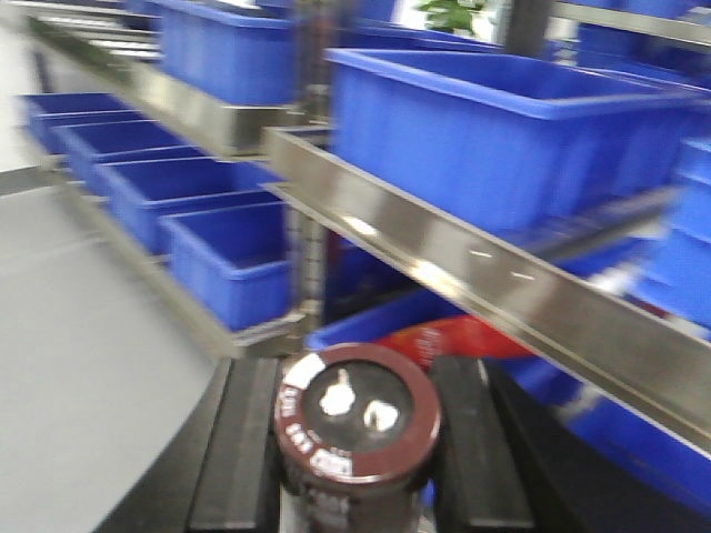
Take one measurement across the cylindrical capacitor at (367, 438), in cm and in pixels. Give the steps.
Actual size ≈ 2.8 cm
Opposite edges: (276, 438), (439, 438)
Size in pixels = 439 - 276 = 163 px
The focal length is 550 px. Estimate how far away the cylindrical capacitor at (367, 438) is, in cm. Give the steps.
Distance from the camera = focal length · actual size / size in pixels = 550 · 2.8 / 163 = 9.4 cm
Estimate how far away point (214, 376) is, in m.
0.109
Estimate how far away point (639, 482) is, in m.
0.079
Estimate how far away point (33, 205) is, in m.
2.358
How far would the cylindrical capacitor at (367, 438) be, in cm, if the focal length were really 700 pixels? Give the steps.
Distance from the camera = focal length · actual size / size in pixels = 700 · 2.8 / 163 = 12.0 cm
